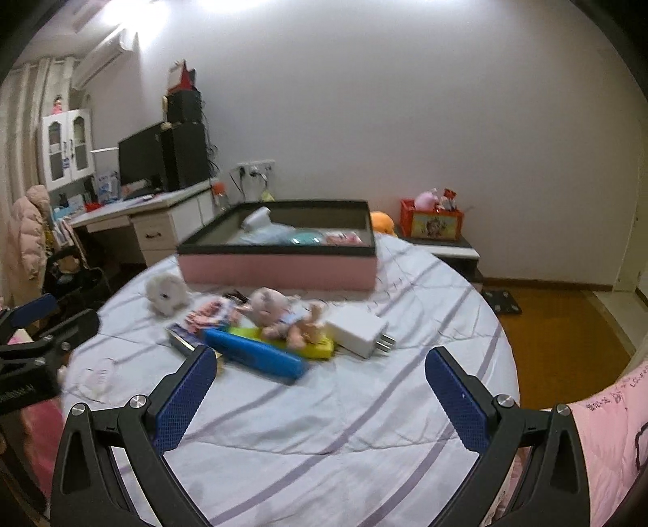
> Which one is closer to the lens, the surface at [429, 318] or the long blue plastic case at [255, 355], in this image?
long blue plastic case at [255, 355]
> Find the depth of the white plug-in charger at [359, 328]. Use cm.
21.4
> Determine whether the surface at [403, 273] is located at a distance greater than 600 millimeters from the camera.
No.
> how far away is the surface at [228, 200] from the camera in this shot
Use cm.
147.5
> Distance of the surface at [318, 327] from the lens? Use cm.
21.8
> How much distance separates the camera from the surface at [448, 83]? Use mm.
936
